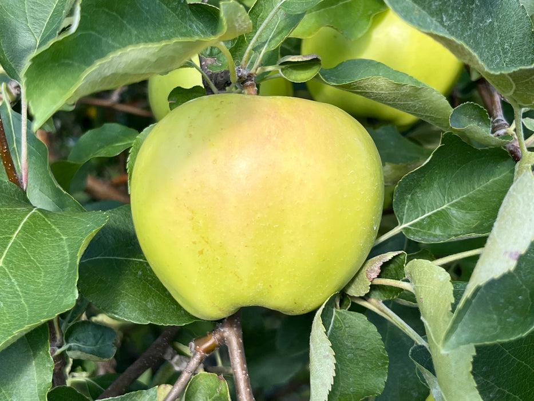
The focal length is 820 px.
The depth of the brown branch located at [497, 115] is 0.33 meters.
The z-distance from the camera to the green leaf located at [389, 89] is 0.26 meters.
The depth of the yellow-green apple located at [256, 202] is 0.24 meters.
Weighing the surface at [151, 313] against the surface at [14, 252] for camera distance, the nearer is the surface at [14, 252].
